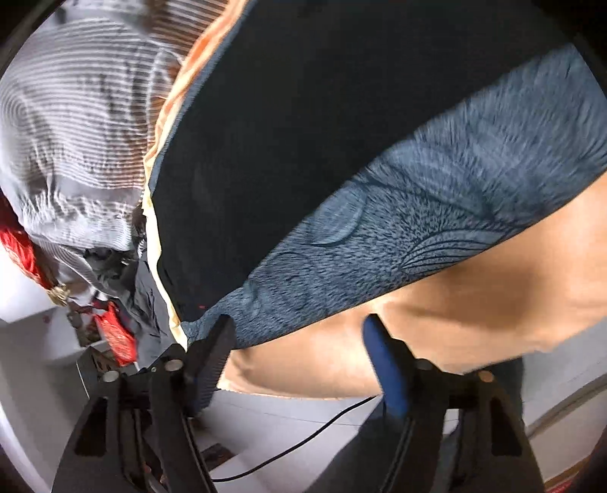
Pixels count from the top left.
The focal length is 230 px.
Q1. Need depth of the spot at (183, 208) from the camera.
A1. about 26.6 centimeters

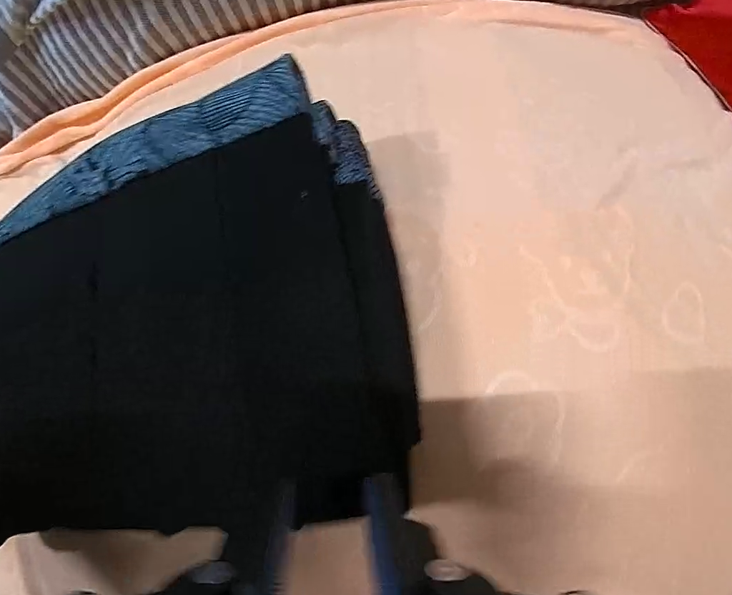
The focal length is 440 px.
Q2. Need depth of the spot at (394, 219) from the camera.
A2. about 14.5 centimeters

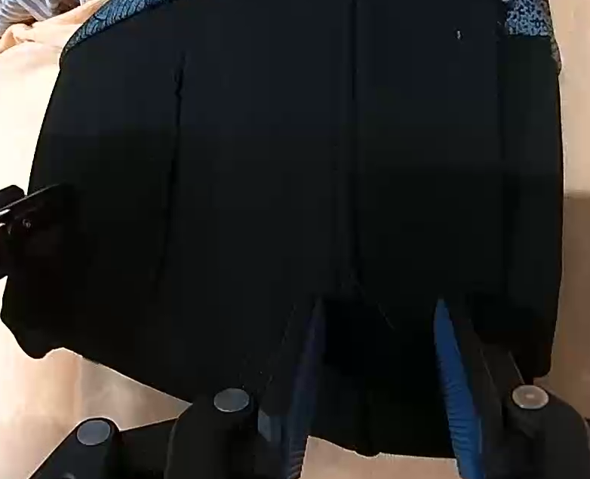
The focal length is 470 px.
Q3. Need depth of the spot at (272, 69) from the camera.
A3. about 14.5 centimeters

